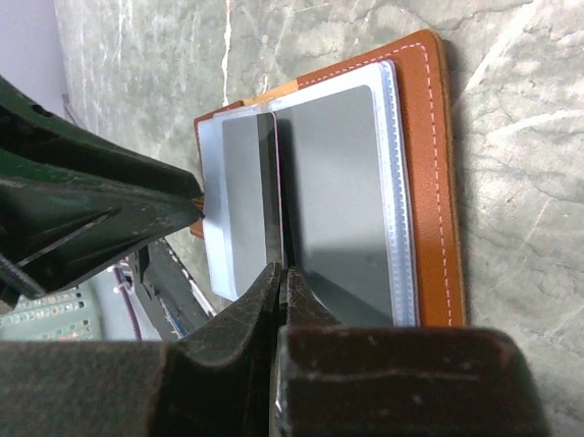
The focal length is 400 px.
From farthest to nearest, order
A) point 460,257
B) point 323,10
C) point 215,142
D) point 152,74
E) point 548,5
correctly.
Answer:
1. point 152,74
2. point 215,142
3. point 323,10
4. point 460,257
5. point 548,5

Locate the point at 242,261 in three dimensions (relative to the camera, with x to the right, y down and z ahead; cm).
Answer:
(-2.2, 1.9, 18.1)

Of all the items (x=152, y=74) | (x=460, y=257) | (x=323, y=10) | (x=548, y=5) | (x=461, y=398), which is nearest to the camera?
(x=461, y=398)

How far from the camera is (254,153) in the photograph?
0.510 ft

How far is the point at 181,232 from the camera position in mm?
297

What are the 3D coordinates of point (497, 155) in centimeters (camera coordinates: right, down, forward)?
(4.9, -1.5, 9.5)

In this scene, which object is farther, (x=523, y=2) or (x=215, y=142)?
(x=215, y=142)

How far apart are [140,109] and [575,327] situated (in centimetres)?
31.9

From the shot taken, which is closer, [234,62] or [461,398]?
[461,398]

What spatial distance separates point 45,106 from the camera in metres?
0.624

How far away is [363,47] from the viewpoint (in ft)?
0.403

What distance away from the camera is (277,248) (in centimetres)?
15.6

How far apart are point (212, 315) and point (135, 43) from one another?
0.209 metres

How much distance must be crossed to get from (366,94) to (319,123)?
22mm

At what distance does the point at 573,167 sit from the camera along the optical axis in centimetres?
8.2

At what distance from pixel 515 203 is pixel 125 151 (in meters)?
0.178

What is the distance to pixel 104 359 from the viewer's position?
3.3cm

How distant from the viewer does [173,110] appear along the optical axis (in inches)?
10.36

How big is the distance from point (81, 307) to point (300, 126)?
0.765 meters

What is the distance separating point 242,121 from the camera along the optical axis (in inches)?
6.28

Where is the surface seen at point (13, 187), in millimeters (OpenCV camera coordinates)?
(-110, -12, 159)

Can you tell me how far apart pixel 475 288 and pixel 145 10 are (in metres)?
0.273

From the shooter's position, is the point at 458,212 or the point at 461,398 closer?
the point at 461,398
